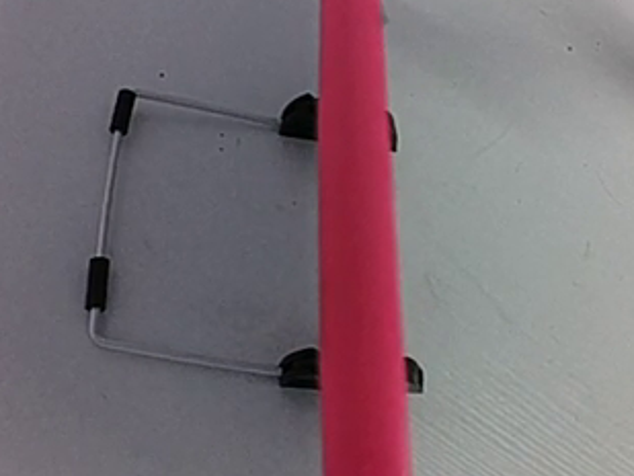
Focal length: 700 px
Between point (72, 216) and point (360, 103), the greater distance from the camera belongs to point (72, 216).
The z-distance from the camera to point (66, 226) is thirty-six centimetres.
As far as I can tell, point (489, 255) is forty-three centimetres from the camera.
The camera is separated from point (602, 310) by forty-four centimetres.
In this image, the depth of point (214, 81) is roughly forty-three centimetres.
